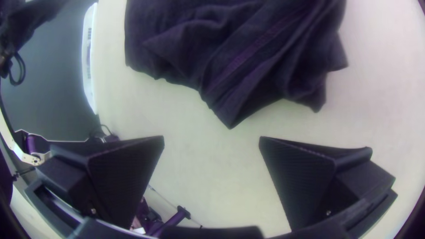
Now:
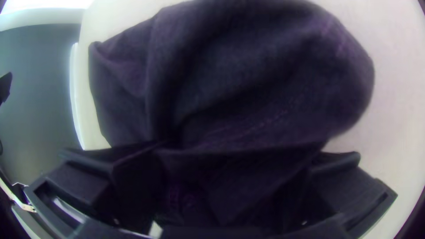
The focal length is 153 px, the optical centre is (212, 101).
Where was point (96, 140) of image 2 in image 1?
[113, 87]
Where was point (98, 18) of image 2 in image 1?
out of view
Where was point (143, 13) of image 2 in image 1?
out of view
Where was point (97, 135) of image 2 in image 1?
[116, 80]
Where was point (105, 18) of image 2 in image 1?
out of view
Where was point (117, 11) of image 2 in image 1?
out of view
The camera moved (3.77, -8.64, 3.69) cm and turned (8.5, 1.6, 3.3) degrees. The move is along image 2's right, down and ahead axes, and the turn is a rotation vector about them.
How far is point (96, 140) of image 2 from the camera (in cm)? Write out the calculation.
Match in image 1: (113, 87)
Lens distortion: too large to triangulate
Depth by eye ≈ 35.6 cm
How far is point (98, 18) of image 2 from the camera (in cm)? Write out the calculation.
Match in image 1: out of view, so can't triangulate
Depth by eye ≈ 25.2 cm
